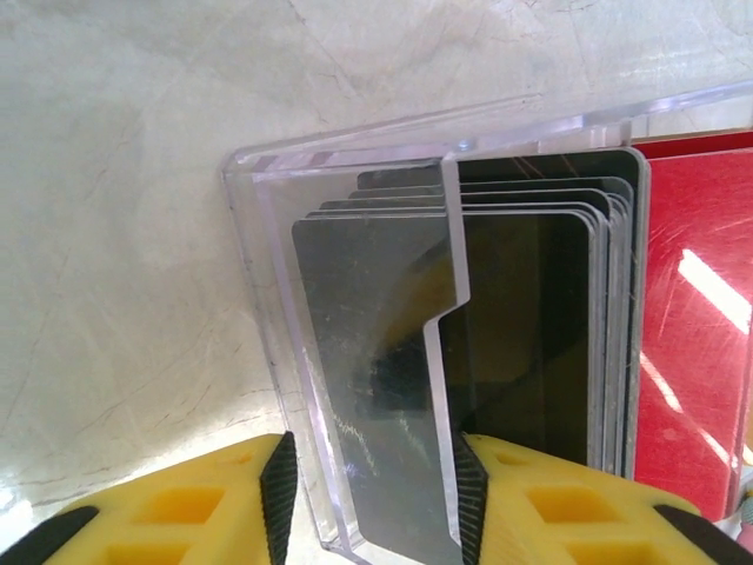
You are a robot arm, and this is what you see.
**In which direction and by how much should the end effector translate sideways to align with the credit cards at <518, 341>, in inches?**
0.9 inches right

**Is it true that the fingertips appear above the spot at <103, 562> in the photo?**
yes

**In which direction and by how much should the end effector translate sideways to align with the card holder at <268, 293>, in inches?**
0.9 inches left

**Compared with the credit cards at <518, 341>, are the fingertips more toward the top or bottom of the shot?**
bottom

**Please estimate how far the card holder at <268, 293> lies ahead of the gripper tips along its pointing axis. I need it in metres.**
0.023 metres

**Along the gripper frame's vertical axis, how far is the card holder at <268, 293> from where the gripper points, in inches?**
1.0 inches up

